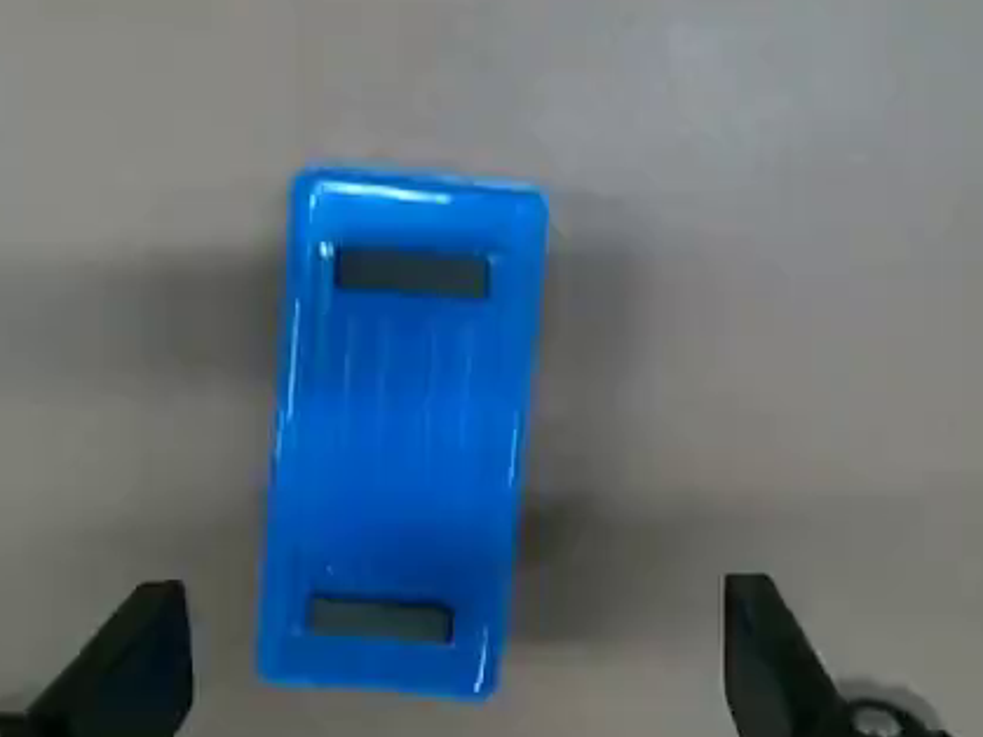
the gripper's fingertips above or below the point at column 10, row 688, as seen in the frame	above
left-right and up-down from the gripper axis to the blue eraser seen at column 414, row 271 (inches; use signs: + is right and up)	[-0.4, +2.0]
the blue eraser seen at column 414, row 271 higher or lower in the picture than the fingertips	higher
